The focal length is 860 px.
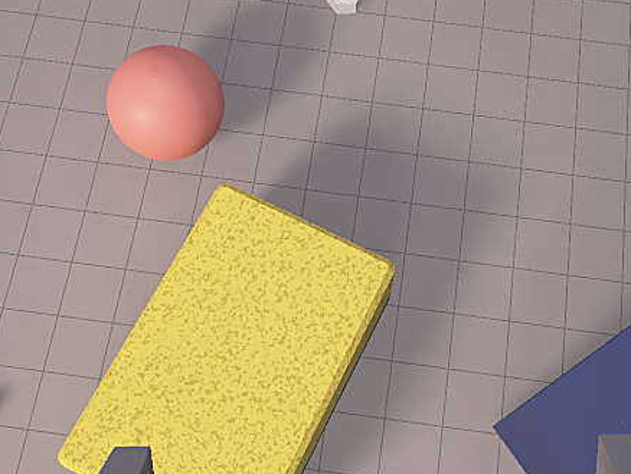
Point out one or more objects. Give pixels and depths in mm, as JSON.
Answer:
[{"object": "sponge", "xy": [236, 368], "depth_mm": 255}, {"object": "ball", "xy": [164, 103], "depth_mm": 281}]

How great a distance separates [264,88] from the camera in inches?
12.73

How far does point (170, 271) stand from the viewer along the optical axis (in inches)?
10.45

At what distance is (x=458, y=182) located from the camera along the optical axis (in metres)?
0.309

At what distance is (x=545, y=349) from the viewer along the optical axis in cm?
28.8

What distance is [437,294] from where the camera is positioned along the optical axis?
0.296 meters

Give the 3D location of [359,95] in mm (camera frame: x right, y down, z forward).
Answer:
(17, -53, 321)

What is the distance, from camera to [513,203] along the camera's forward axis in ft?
1.001

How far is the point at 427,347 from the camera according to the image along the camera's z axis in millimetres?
290

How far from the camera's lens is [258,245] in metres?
0.267

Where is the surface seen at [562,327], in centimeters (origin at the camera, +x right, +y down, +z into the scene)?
(8.4, 3.1, 29.0)

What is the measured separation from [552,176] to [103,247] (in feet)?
0.533
